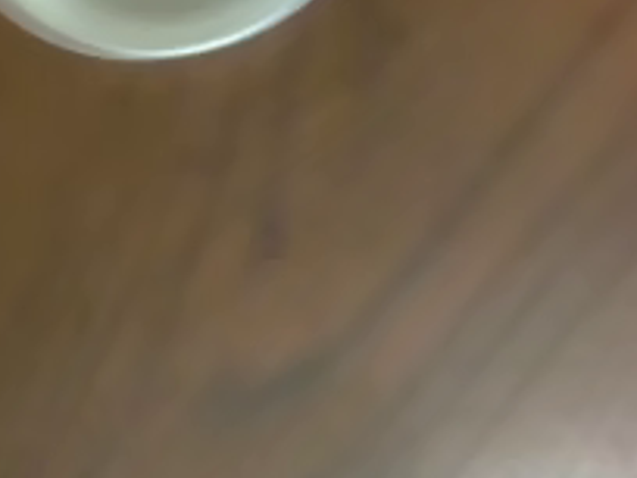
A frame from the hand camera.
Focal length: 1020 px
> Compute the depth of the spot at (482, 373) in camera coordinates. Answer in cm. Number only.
34.6
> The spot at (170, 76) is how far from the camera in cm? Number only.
32.8
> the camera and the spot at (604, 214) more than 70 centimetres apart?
No.
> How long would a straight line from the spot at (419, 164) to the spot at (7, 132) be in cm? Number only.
13.3
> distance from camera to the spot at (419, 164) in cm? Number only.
33.8
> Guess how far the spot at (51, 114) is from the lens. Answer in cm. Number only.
32.5
